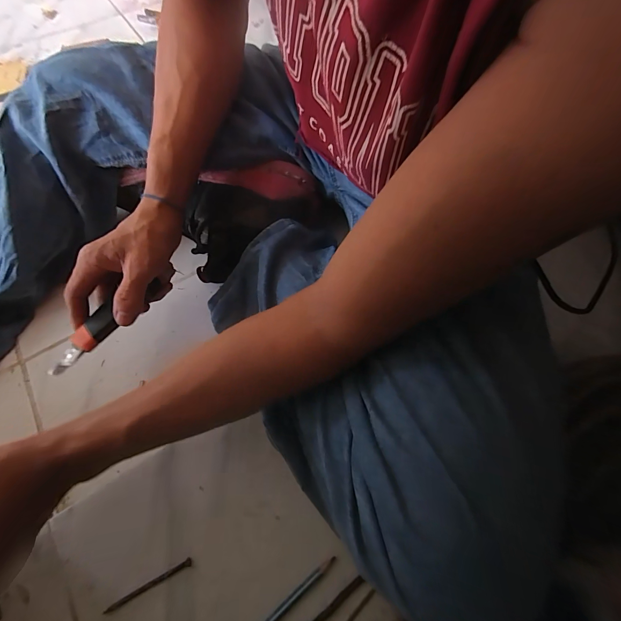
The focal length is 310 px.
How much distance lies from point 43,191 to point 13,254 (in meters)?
0.083

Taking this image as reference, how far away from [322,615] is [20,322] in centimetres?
48.6

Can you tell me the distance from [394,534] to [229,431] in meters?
0.204

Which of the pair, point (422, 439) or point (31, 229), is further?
point (31, 229)

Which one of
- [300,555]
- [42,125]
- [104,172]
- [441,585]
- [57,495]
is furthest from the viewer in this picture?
[104,172]

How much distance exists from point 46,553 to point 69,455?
13.6 centimetres

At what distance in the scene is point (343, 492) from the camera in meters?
0.218

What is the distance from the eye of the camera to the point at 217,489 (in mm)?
311

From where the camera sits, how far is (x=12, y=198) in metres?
0.360

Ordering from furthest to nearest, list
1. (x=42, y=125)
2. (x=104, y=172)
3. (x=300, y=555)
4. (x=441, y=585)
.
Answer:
(x=104, y=172) → (x=42, y=125) → (x=300, y=555) → (x=441, y=585)

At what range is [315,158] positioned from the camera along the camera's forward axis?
1.293ft

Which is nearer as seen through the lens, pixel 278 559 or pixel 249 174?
pixel 278 559

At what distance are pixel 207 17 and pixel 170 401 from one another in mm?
370

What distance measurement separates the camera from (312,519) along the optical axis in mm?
300

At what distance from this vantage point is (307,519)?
0.302 m

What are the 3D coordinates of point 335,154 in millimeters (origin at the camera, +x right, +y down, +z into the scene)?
(22, -139, 284)

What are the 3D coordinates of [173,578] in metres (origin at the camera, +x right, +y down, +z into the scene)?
(-0.124, 0.242, 0.275)

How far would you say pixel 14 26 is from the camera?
2.514 feet

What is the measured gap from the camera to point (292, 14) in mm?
217

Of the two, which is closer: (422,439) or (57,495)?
(422,439)

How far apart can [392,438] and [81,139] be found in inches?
18.03

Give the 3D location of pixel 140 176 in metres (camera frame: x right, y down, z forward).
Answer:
(-0.221, -0.174, 0.410)

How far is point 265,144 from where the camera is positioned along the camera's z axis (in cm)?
38.4
